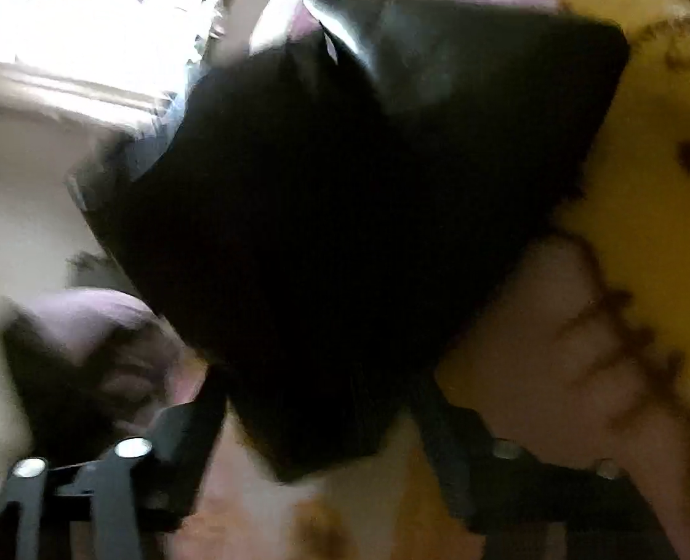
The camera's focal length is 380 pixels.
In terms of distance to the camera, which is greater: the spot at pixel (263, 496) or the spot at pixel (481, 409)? The spot at pixel (263, 496)
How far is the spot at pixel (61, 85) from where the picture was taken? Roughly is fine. About 188 centimeters
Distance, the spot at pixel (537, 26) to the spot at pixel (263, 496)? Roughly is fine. About 35 centimeters
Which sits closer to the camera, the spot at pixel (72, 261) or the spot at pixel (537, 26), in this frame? The spot at pixel (537, 26)
